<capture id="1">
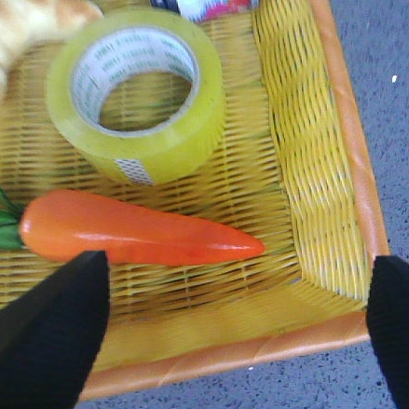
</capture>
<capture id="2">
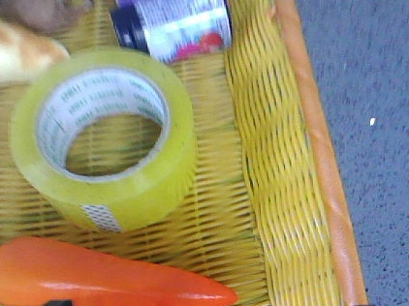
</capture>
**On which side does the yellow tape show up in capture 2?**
left

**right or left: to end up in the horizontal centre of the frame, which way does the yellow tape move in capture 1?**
right

